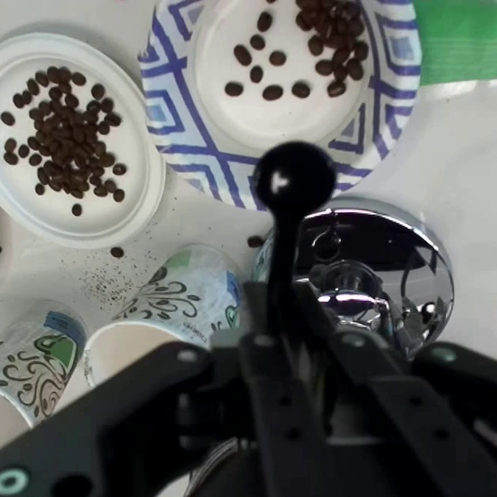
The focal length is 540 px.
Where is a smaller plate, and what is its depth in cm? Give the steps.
Pixel: (109, 221)
Endpoints: (27, 35), (96, 247)
Size in the image = sqrt((96 - 27)^2 + (247 - 35)^2) = 223 px
Real size: about 14.8 cm
Distance from the camera = focal length * real size / size in the image = 540 * 14.8 / 223 = 35.8 cm
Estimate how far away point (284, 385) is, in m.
0.102
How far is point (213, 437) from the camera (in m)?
0.125
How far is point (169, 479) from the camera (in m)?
0.116
